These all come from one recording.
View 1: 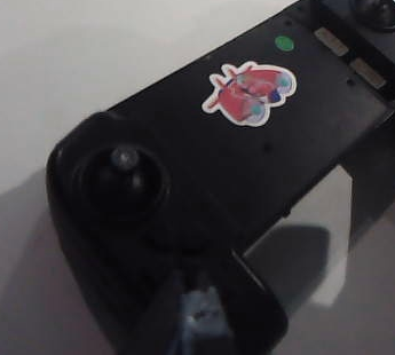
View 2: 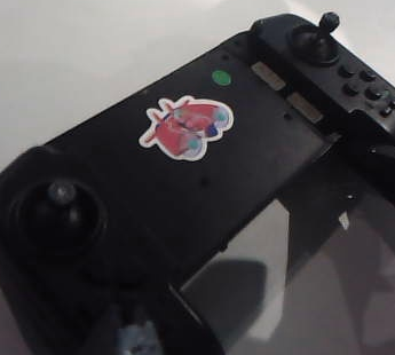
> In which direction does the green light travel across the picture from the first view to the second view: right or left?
left
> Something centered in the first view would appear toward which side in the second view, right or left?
left
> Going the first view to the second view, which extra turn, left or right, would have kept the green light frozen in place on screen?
left
